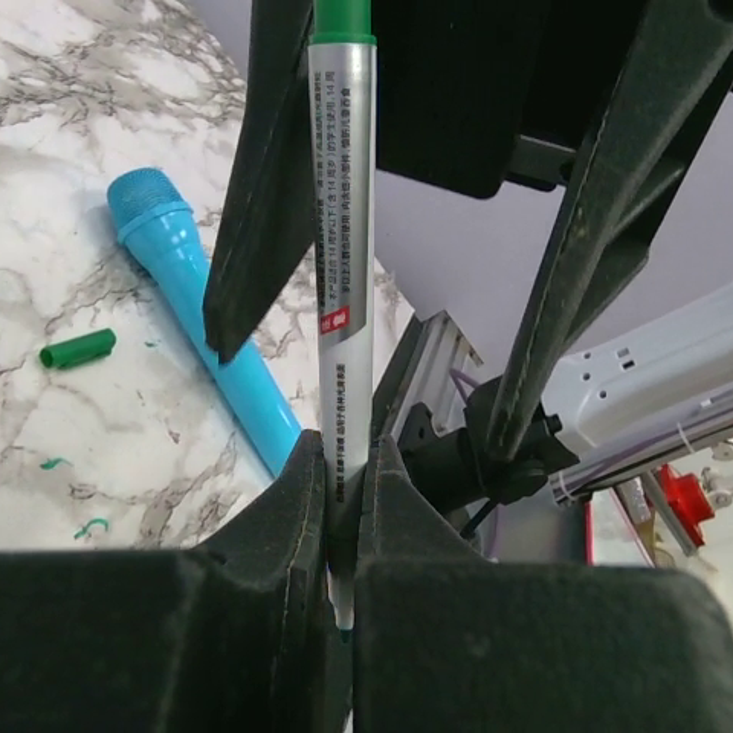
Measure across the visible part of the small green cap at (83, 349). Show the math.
Real span ~ 4.0 cm
Edge pixels: (42, 362), (115, 340)
Span in the image = sqrt((115 - 42)**2 + (362 - 340)**2) = 76 px
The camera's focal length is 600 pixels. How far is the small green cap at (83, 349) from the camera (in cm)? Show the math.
Distance = focal length * real span / span in the image = 600 * 4.0 / 76 = 31.6 cm
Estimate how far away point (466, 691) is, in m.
0.030
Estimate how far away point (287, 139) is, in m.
0.110
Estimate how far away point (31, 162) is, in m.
0.355
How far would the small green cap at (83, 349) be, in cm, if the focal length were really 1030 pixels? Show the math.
Distance = focal length * real span / span in the image = 1030 * 4.0 / 76 = 54.2 cm
